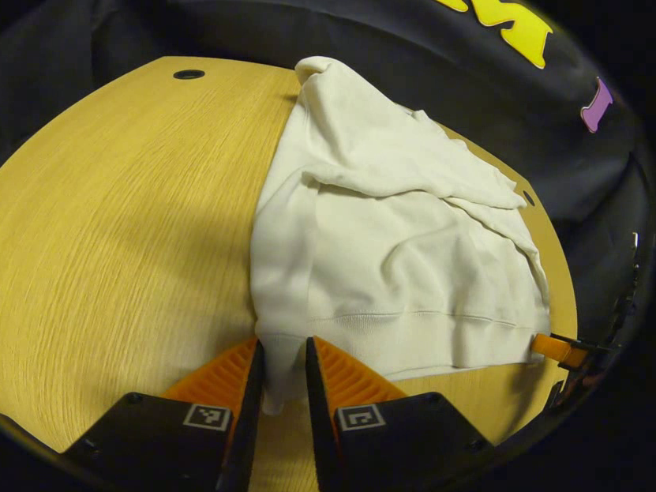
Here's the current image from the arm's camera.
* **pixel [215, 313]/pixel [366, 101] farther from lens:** pixel [366, 101]
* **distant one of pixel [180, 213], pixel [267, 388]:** pixel [180, 213]
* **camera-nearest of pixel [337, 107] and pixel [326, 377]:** pixel [326, 377]
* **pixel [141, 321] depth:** 4.4 inches
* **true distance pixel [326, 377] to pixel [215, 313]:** 3.0 inches
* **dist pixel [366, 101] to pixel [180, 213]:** 9.7 inches
